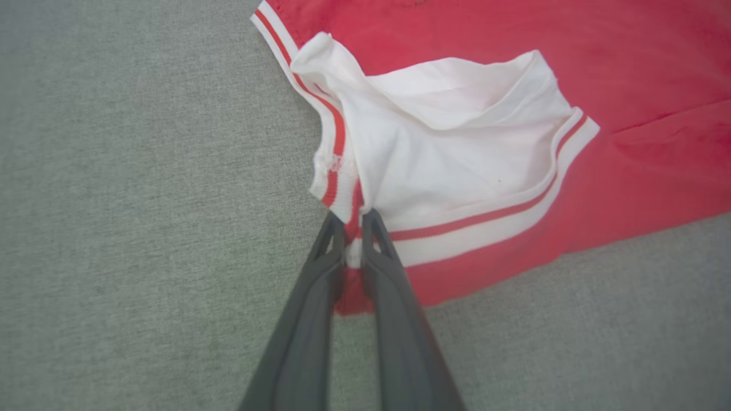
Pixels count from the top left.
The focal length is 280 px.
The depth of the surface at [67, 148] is 14.6 cm.
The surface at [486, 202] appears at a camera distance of 12.2 cm.
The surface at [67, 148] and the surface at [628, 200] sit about 31.0 cm from each other.
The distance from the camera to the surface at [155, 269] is 12.9 cm.
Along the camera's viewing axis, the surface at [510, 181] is 12.6 cm out.
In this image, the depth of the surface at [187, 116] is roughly 15.3 cm.
